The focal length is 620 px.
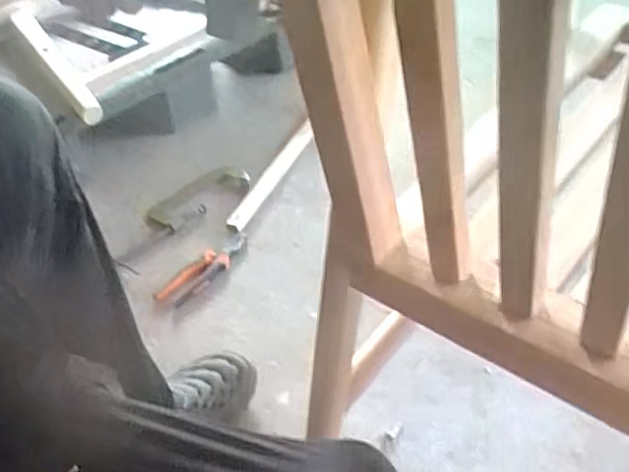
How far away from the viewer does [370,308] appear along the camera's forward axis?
0.742 m

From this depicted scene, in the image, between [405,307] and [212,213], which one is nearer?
[405,307]

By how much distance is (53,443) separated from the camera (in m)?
0.450

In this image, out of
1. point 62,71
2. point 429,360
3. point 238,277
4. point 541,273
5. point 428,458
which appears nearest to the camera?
point 541,273

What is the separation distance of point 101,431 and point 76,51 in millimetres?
988

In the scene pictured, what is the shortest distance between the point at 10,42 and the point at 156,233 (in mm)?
508

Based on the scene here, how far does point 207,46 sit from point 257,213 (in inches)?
13.35

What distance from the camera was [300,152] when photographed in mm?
1081

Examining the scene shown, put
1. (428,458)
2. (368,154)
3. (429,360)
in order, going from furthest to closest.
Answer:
(429,360)
(428,458)
(368,154)

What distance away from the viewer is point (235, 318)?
971 mm

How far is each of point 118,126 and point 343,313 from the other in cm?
76.5

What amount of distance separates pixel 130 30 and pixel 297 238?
0.628 meters

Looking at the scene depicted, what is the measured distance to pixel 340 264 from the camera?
56.7 centimetres

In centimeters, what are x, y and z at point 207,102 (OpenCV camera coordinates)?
(-20.2, -25.3, 118.8)

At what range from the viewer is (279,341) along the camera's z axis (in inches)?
36.80

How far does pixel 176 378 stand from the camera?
807mm

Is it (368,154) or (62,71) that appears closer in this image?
(368,154)

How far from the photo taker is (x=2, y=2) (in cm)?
125.2

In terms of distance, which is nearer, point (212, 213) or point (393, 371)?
point (393, 371)

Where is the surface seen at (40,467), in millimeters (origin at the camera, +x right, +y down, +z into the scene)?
(-190, 160, 439)

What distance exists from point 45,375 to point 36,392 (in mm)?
13

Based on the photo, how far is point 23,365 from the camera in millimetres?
466

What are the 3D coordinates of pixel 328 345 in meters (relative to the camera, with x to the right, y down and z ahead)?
(0.015, 0.116, 0.660)
